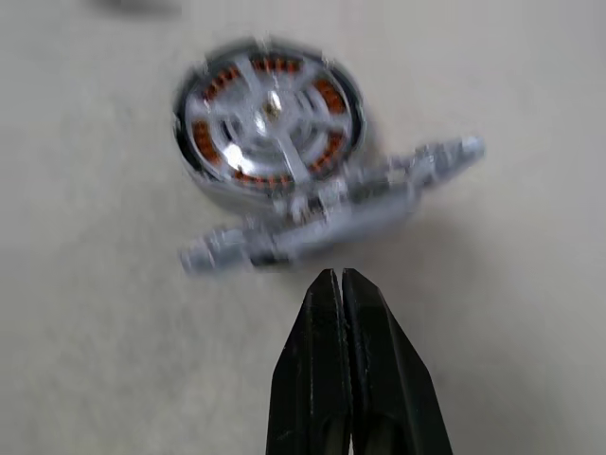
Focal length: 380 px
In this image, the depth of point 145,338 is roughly 12.2 centimetres.
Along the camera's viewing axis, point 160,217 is 13.7 centimetres out.
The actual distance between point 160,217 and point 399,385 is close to 10.5 centimetres.
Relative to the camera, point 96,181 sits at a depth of 14.0 centimetres.
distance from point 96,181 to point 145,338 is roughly 6.2 centimetres
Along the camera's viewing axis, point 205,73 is 13.8 centimetres out.
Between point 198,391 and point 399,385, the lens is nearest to point 399,385.
